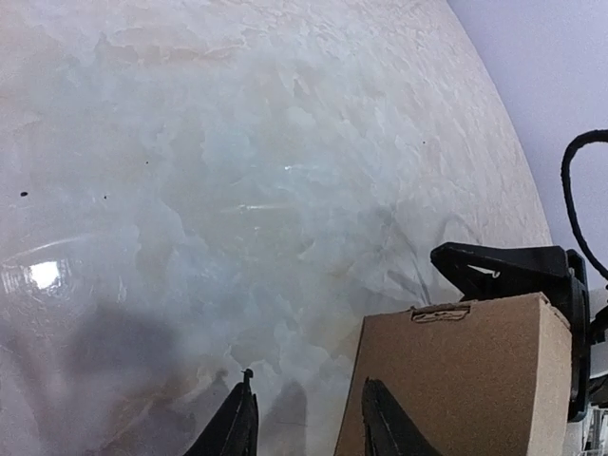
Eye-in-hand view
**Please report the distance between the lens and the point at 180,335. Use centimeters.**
About 11.2 centimeters

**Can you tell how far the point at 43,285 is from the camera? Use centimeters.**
About 8.6 centimeters

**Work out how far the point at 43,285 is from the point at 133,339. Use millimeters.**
About 37 millimeters

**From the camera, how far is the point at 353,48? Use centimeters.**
About 23.6 centimeters

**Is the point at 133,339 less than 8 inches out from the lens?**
Yes

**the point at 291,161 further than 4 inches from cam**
Yes

